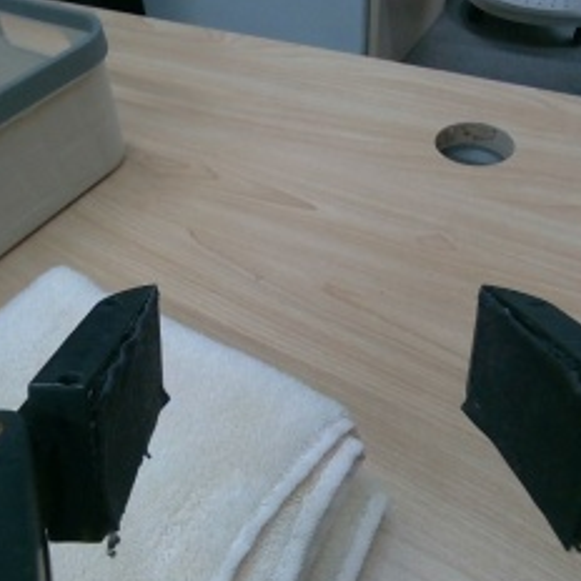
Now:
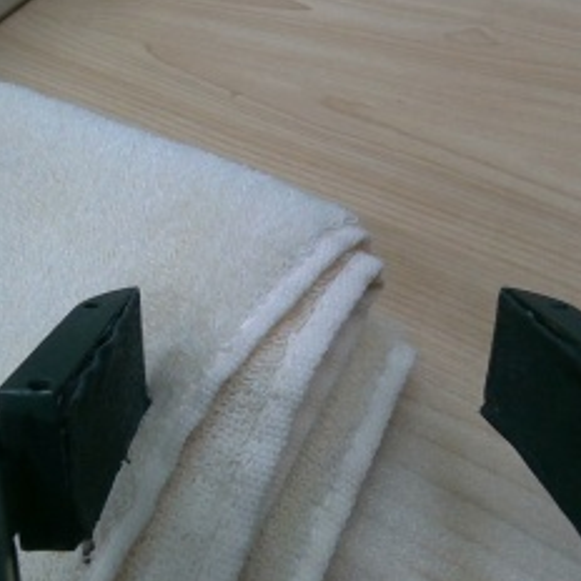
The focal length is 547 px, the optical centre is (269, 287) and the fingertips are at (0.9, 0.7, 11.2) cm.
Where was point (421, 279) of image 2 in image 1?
[395, 439]
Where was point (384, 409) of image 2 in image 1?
[365, 541]
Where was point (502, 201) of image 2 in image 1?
[455, 379]
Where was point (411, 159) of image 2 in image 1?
[389, 341]
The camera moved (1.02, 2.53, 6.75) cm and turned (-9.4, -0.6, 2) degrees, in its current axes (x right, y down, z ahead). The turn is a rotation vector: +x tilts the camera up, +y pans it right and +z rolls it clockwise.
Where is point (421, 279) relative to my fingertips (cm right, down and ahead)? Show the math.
In image 1: (395, 439)
Lens distortion: small
Without the rotation = (395, 439) rotated by (9.4, 0.6, -2) degrees = (401, 342)
Shift in y = 342 − 279 = 63 px
Pixels from centre = 342 − 287 = 55 px
Depth = (focal length × move down − pixels from centre × move ahead) / shift = (547 × 2.53 − 55 × 6.75) / 63 = (1383.91 − 371.25) / 63 = 1012.66 / 63 = 16.1 cm
Right of the camera = (x − centre x) × depth / focal length = (421 − 269) × 16.1 / 547 = 4.5 cm
Down from the camera = (y − centre y) × depth / focal length = (279 − 287) × 16.1 / 547 = -0.2 cm
Offset = (right, down, depth) − fingertips = (4.5, -0.2, 16.1) − (0.9, 0.7, 11.2) = (3.6, -0.9, 4.9) cm
Between the fingers? no
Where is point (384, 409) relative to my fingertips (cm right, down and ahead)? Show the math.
In image 1: (365, 541)
Lens distortion: small, but the point shifts too little to triangulate reliably
Estimated depth ≈ 12.2 cm
Right of the camera = (x − centre x) × depth / focal length = (384 − 269) × 12.2 / 547 = 2.6 cm
Down from the camera = (y − centre y) × depth / focal length = (409 − 287) × 12.2 / 547 = 2.7 cm
Offset = (right, down, depth) − fingertips = (2.6, 2.7, 12.2) − (0.9, 0.7, 11.2) = (1.7, 2.0, 1.0) cm
Between the fingers? no
